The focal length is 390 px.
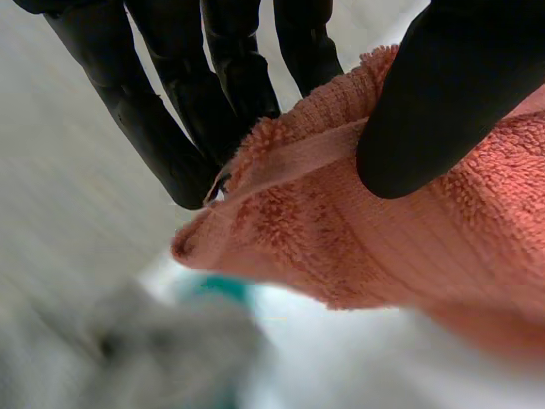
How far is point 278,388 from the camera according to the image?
0.291 meters

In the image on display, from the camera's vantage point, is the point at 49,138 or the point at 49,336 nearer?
the point at 49,336

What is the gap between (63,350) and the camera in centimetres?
28.3

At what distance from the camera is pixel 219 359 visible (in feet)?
0.920

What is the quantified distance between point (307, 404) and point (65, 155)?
0.474 metres

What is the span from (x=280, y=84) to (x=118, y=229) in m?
0.343

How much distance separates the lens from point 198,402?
0.244 meters

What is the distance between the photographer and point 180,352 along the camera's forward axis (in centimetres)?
29.0

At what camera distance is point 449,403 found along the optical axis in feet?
0.677

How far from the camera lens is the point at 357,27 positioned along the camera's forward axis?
0.685m

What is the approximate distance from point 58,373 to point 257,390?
0.459 ft

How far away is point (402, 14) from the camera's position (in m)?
0.710

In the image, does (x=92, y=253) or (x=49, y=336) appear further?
(x=92, y=253)

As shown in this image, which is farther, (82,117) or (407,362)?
(82,117)

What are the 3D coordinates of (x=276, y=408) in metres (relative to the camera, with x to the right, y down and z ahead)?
(0.003, 0.146, 0.278)

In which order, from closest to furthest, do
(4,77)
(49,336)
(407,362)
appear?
(407,362)
(49,336)
(4,77)

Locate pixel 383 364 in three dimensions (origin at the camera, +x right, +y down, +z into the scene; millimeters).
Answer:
(72, 104, 250)

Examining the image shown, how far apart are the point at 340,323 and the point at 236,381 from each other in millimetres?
89

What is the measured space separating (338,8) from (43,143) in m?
0.507

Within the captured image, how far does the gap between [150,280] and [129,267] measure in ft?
0.134

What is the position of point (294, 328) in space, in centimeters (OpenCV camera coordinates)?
(1.9, 10.4, 32.8)

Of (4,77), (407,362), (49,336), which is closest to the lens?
(407,362)

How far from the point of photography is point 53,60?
1.710 ft
